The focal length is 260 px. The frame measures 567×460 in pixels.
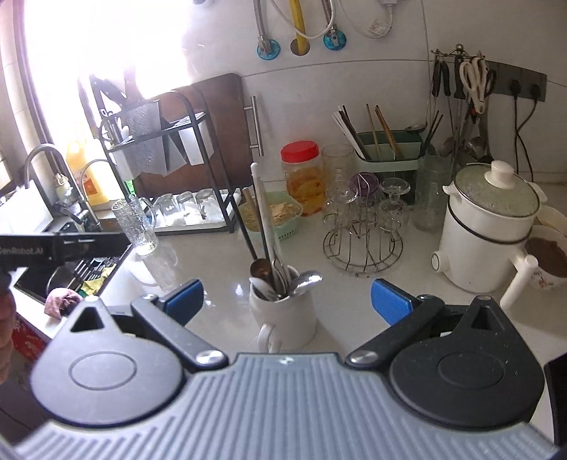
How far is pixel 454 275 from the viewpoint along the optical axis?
1.303ft

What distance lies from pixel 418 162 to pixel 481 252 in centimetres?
24.9

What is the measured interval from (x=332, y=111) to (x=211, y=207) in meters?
0.408

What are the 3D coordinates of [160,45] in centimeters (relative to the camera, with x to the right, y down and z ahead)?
(-34.5, -47.4, 53.4)

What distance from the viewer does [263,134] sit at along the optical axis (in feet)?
2.189

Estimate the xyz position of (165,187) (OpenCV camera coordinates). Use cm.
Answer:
(-35.6, -9.7, 70.5)

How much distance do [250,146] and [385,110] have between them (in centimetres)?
35.1

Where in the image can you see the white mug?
(284,315)

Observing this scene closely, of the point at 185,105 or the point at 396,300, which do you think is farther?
the point at 185,105

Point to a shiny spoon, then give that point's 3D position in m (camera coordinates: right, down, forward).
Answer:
[307,281], at (0.024, 0.077, 0.320)

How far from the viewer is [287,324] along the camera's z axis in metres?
0.330

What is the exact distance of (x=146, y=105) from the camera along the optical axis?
48.2 cm

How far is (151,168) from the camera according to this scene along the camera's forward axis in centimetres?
59.5

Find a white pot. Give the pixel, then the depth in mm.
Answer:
(486, 241), 314 mm

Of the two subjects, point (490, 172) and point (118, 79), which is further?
point (118, 79)

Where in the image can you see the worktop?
(354, 294)

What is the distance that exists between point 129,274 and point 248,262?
1.104ft

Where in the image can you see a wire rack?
(361, 248)

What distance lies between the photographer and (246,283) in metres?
0.515

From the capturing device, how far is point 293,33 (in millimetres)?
499

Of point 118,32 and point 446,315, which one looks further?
point 118,32

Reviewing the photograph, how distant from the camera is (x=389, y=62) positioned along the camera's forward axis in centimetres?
50.4

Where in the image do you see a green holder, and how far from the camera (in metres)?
(386,156), 0.565 metres
